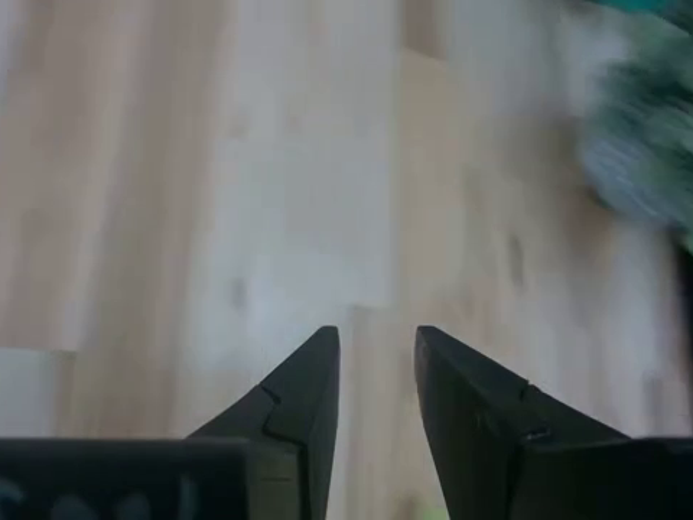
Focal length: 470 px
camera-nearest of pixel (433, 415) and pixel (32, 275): pixel (433, 415)
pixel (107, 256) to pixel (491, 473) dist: 16 centimeters
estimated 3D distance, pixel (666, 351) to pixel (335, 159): 25 centimeters
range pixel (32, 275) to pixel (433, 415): 16 centimeters
